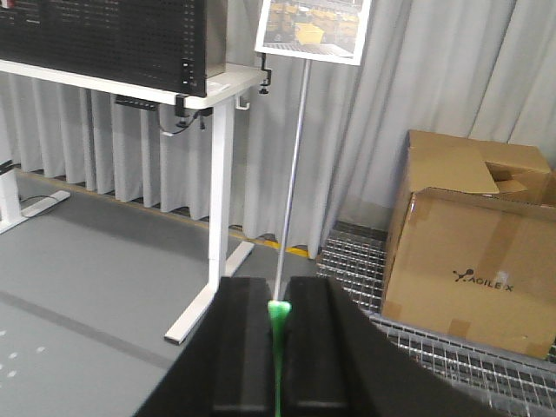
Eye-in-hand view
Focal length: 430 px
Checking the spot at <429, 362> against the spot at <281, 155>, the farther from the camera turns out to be the spot at <281, 155>.
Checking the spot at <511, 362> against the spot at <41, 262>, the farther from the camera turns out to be the spot at <41, 262>.
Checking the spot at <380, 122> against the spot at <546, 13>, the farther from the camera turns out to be the spot at <380, 122>.
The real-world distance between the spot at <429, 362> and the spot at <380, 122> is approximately 0.95 m.
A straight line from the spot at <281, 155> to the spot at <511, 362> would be 1.13 m long.
